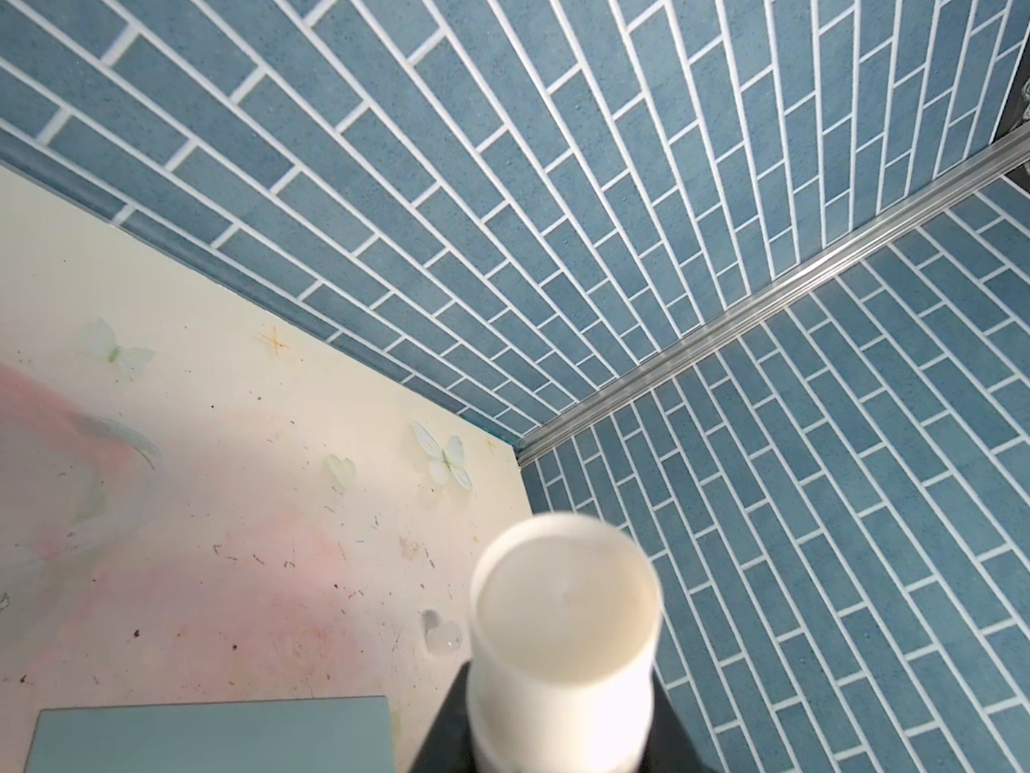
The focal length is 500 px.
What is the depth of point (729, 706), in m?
0.651
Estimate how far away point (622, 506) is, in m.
0.812
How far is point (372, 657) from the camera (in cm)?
41.4
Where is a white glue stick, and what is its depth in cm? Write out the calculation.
Position in the image: (567, 598)
Edge pixels: (472, 652), (653, 658)
Apparent size = √((653 − 472)² + (658 − 652)²) = 181 px
True size ≈ 2.1 cm
Distance from the camera = focal length × true size / apparent size = 500 × 2.1 / 181 = 5.8 cm
